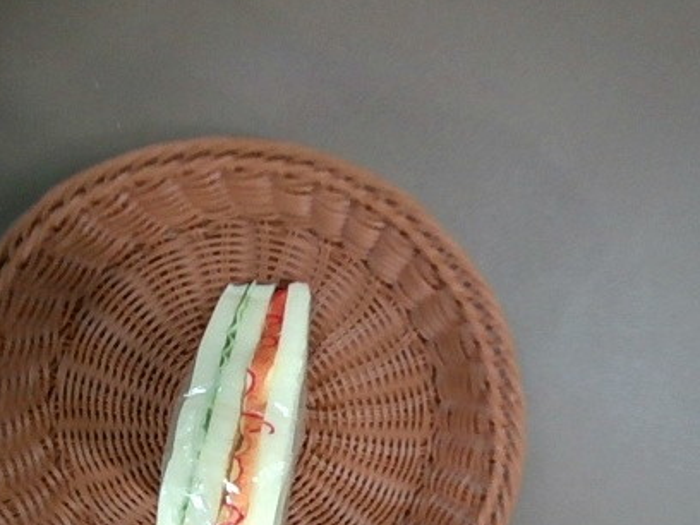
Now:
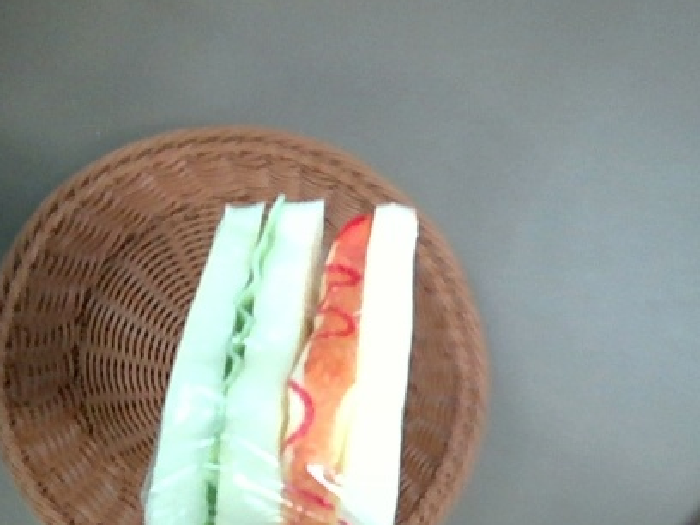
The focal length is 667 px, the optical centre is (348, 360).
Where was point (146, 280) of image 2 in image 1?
[150, 298]
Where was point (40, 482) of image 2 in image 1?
out of view
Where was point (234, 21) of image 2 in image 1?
[294, 25]
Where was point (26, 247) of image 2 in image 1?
[18, 243]
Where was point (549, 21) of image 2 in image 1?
[637, 84]
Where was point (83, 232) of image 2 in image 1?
[87, 234]
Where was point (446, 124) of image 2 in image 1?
[510, 176]
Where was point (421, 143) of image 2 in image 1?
[479, 192]
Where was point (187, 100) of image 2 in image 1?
[228, 104]
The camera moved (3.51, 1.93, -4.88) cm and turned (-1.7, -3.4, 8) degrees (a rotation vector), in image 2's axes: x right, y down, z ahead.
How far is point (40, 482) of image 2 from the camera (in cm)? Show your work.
Match in image 1: out of view, so can't triangulate
Estimated depth ≈ 41.0 cm
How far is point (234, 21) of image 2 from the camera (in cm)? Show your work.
Match in image 1: (294, 25)
Lens distortion: small
Without the rotation = (294, 25) rotated by (1.7, 3.4, -8) degrees = (285, 10)
Parallax in x = 285 - 234 = 51 px
Pixels from centre = 285 - 348 = -63 px
Depth = (focal length · move right - pixels from centre · move ahead) / parallax = (667 · 3.51 - (-63) · (-4.88)) / 51 = (2341.17 - 307.44) / 51 = 2033.73 / 51 = 39.9 cm
